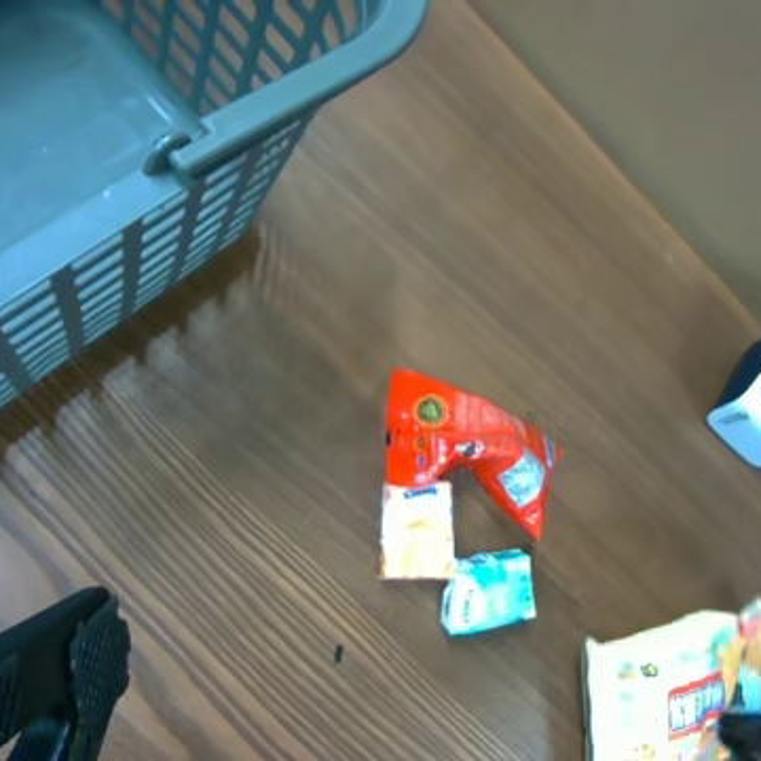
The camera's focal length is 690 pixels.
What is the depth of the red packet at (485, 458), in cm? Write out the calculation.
True size: about 13.5 cm
Edge pixels: (387, 421), (549, 483)
Apparent size = sqrt((549 - 387)^2 + (483 - 421)^2) = 173 px
Distance = focal length * true size / apparent size = 690 * 13.5 / 173 = 53.8 cm
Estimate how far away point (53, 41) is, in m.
0.488
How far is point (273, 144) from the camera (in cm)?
34.4
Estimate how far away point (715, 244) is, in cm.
73.7
